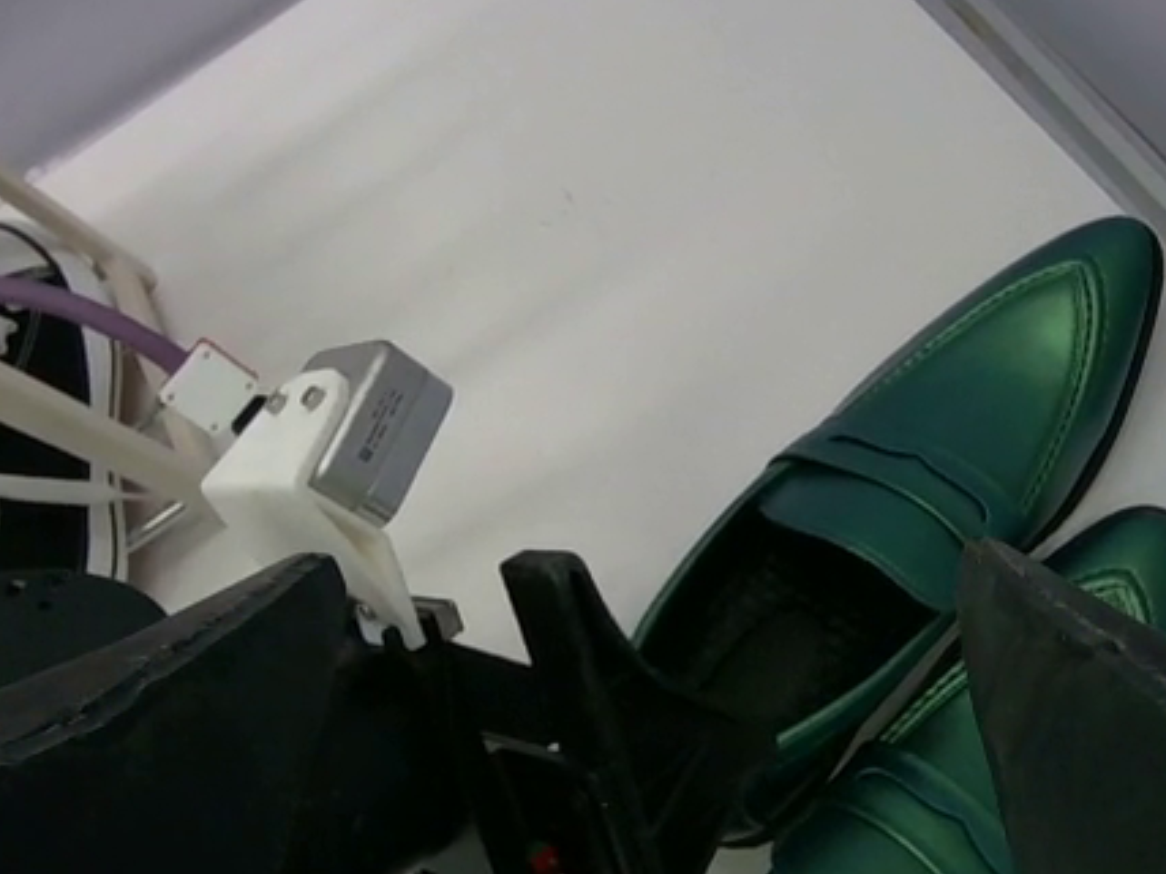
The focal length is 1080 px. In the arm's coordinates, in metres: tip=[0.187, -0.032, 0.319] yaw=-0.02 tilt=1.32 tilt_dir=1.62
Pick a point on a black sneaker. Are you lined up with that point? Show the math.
Black sneaker: at (14, 507)
Going straight down, the gripper lands at: (872, 781)
Offset right in the image ≈ -0.369 m
Offset up in the image ≈ 0.132 m
Image right, in the arm's axes = (cos(yaw), sin(yaw)) = (cos(-0.02), sin(-0.02)) = (1.000, -0.020)
Image up, in the arm's axes = (-sin(yaw), cos(yaw)) = (0.020, 1.000)
Move = offset right × image right + offset up × image up = -0.369 × (1.000, -0.020) + 0.132 × (0.020, 1.000) = (-0.366, 0.139) m
Target = tip + move = (0.187, -0.032) + (-0.366, 0.139) = (-0.179, 0.107) m
Length of the move = √((-0.366)² + 0.139²) = 0.392 m
Lined up (within 0.02 m)? 0.392 ≥ 0.02, so no
